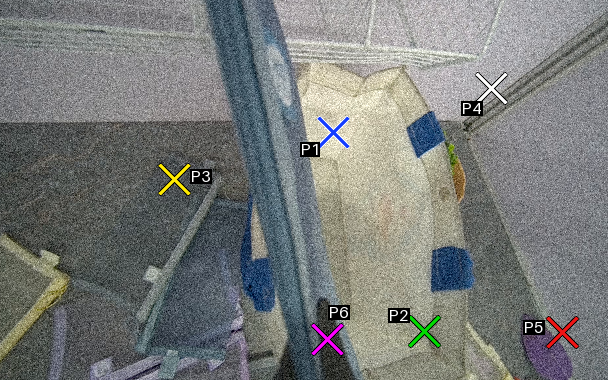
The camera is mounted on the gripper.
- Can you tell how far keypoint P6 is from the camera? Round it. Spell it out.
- seven centimetres
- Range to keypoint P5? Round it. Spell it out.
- forty-six centimetres
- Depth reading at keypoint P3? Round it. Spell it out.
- forty centimetres
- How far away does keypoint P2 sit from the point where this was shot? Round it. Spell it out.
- twenty centimetres
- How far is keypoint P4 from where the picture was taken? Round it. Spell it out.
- fifty centimetres
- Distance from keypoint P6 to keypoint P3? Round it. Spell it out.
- forty-one centimetres
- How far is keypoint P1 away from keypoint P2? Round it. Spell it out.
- twenty-five centimetres
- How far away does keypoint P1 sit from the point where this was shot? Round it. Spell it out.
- thirty-four centimetres
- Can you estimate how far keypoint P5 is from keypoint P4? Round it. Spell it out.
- fifty-two centimetres
